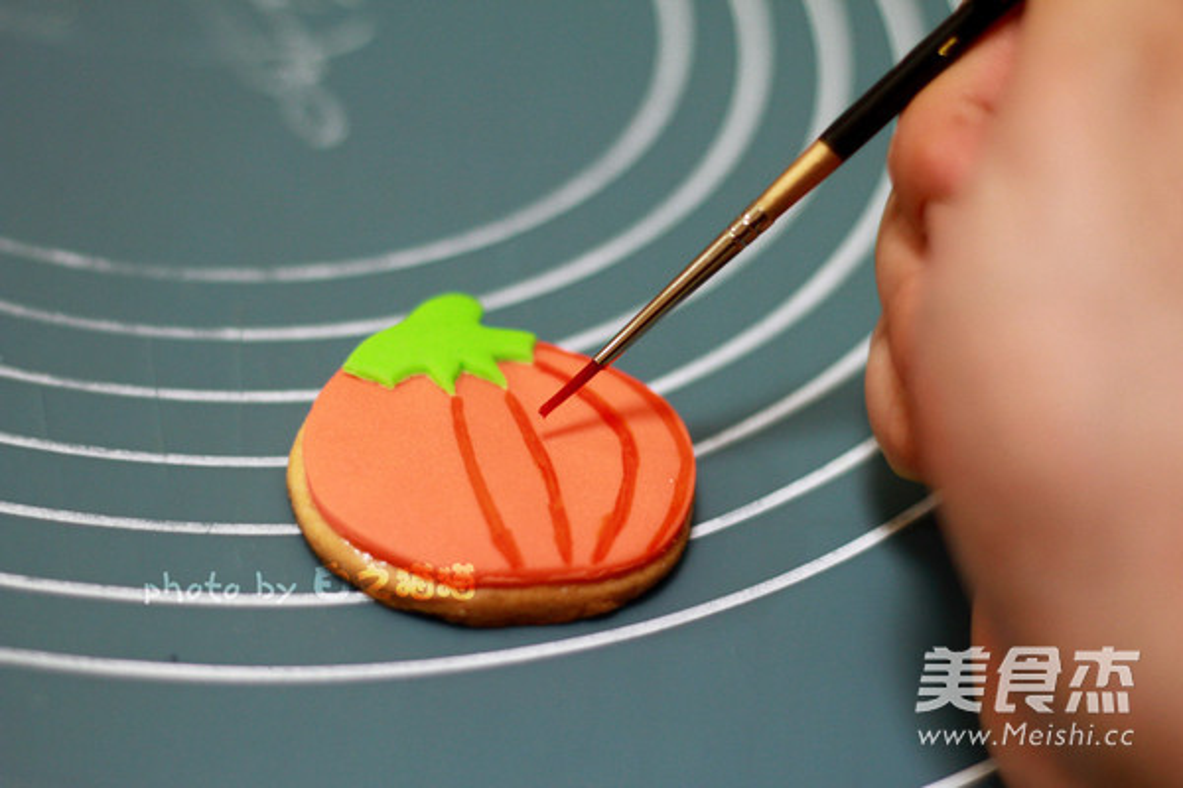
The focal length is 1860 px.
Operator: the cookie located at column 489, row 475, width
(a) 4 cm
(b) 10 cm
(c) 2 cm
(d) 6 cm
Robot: (d)
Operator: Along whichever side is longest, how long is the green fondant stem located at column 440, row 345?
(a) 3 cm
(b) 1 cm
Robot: (a)
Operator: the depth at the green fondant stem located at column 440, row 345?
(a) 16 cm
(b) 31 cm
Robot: (b)
